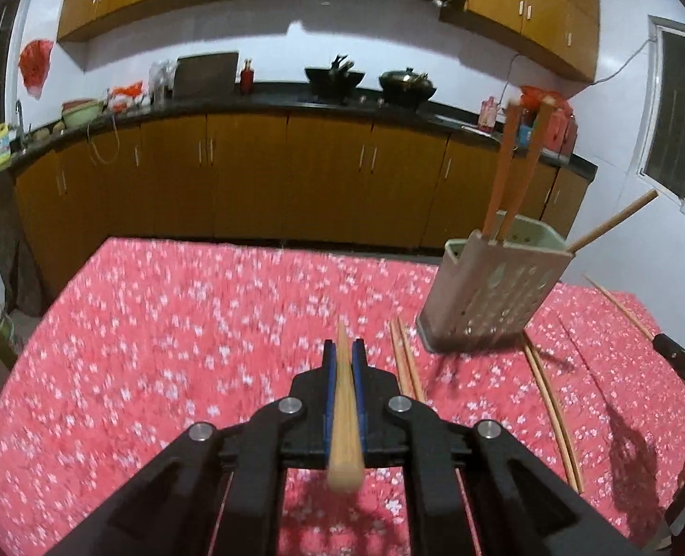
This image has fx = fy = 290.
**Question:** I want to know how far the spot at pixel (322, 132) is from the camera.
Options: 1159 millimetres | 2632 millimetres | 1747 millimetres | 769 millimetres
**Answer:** 1159 millimetres

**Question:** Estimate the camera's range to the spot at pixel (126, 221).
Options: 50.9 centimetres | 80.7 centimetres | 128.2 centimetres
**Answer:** 128.2 centimetres

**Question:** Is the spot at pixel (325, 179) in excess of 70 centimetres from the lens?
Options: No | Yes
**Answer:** Yes

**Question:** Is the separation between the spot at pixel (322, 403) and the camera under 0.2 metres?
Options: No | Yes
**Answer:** Yes

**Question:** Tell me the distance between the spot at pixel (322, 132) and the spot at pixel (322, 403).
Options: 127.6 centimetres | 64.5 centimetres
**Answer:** 127.6 centimetres

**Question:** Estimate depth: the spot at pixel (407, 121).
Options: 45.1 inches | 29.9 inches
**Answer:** 45.1 inches

